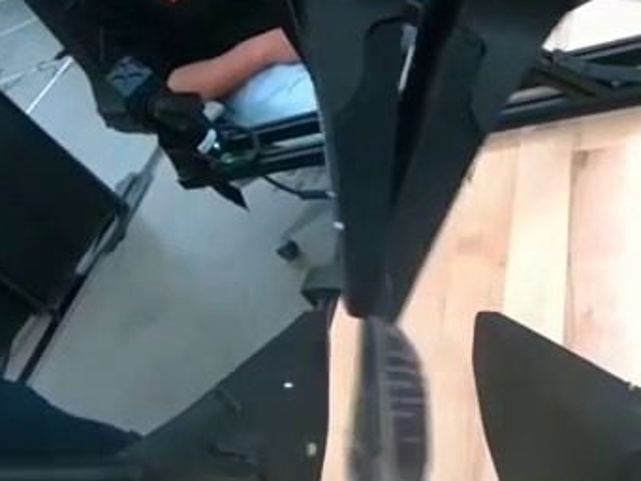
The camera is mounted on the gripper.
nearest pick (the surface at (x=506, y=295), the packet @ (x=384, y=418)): the packet @ (x=384, y=418)
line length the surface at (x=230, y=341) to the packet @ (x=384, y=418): 176.3 cm
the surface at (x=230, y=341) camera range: 182.8 cm
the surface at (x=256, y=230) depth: 210.1 cm
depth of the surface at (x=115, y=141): 318.8 cm
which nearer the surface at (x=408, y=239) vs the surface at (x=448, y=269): the surface at (x=408, y=239)
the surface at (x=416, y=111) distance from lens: 10.2 cm
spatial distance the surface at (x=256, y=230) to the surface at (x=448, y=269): 162.7 cm
